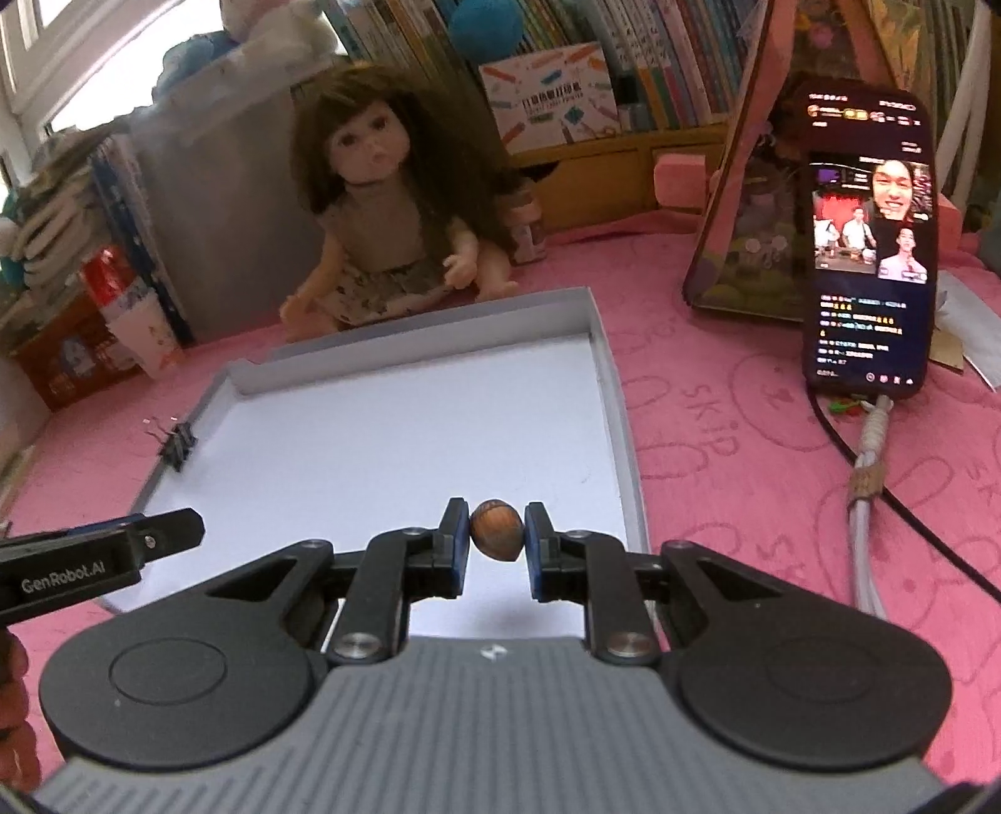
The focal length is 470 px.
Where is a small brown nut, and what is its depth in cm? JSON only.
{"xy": [495, 530], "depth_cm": 12.6}
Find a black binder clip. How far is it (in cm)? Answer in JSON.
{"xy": [177, 441], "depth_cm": 28.3}
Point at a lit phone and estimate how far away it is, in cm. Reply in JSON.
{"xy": [871, 244], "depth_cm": 17.1}
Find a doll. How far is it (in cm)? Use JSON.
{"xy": [376, 212], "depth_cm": 36.1}
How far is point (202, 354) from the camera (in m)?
0.469
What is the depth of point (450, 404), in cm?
28.8
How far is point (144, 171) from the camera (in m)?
0.387
